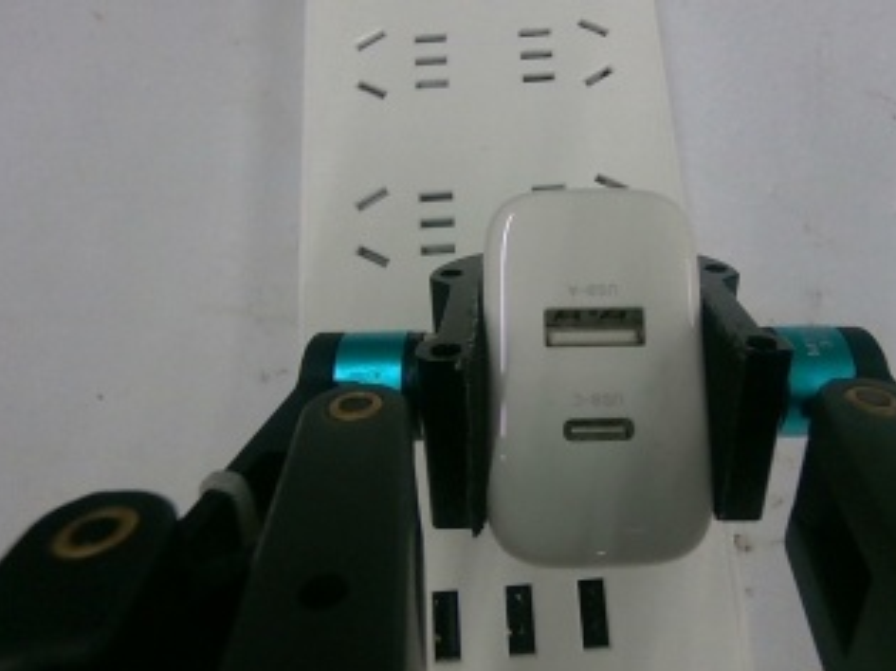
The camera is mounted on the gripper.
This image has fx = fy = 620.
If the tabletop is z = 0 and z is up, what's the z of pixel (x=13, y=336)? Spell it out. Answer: zero centimetres
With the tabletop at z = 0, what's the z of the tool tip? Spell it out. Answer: four centimetres
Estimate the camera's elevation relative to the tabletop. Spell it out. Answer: fifteen centimetres
